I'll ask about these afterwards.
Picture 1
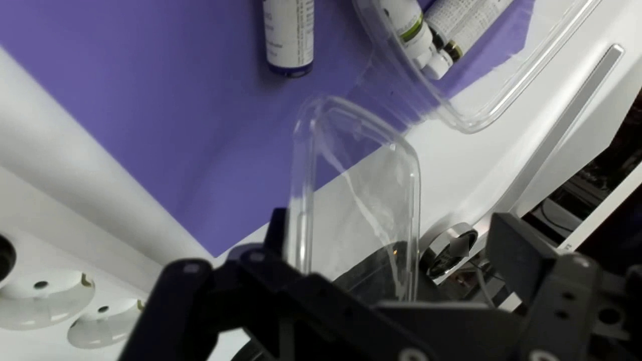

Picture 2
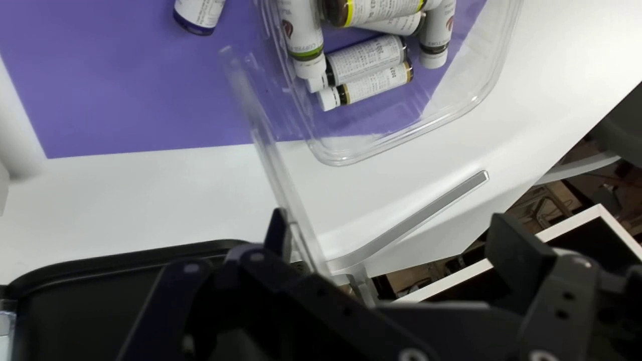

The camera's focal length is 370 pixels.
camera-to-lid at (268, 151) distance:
34.8 cm
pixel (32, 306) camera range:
36.9 cm
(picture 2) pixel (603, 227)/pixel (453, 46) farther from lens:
Pixel (603, 227)
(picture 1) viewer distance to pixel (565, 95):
46.7 cm
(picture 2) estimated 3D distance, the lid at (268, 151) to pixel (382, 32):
14.7 cm
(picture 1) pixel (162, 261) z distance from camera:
25.4 cm
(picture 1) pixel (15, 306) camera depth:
17.7 cm
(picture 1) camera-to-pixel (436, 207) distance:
45.5 cm
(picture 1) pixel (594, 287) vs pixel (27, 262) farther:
Pixel (27, 262)
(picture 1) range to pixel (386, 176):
34.2 cm
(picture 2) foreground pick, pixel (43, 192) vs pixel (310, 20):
Pixel (310, 20)
